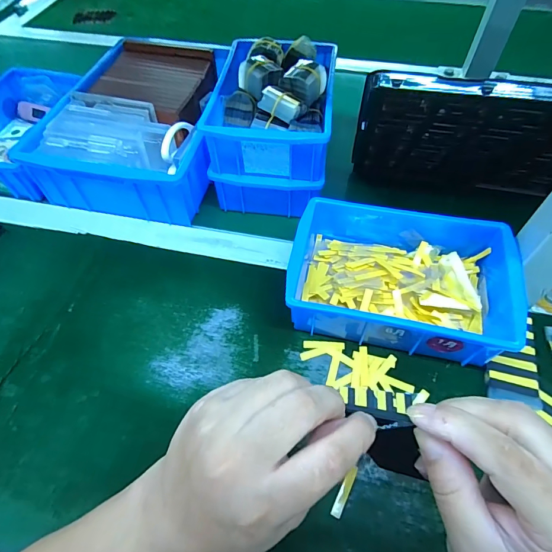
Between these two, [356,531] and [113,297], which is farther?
[113,297]

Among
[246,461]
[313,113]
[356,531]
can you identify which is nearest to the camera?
[246,461]

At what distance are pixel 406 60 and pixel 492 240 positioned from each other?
0.650 m

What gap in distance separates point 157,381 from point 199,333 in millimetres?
59

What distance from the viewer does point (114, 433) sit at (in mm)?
323

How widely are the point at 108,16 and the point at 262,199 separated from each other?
2.378ft

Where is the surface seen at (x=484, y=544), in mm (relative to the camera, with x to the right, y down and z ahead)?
(89, 114, 159)

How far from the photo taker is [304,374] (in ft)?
1.154

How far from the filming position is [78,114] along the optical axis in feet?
1.518

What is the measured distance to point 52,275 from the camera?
42.0 centimetres

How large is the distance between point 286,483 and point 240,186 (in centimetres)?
34.0

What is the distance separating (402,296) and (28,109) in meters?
0.602

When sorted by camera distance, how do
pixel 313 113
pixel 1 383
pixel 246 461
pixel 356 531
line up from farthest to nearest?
pixel 313 113 → pixel 1 383 → pixel 356 531 → pixel 246 461

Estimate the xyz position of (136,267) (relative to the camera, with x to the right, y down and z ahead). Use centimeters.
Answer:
(-15.9, -1.0, 42.6)

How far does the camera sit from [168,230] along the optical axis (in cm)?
45.7

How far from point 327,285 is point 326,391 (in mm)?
204

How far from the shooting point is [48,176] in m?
0.442

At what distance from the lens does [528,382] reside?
1.112 feet

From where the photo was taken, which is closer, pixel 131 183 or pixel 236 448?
pixel 236 448

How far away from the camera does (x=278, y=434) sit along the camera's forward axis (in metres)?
0.159

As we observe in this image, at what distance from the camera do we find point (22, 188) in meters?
0.477

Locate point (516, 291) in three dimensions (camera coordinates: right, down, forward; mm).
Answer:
(207, 14, 322)

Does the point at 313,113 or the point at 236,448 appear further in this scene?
the point at 313,113
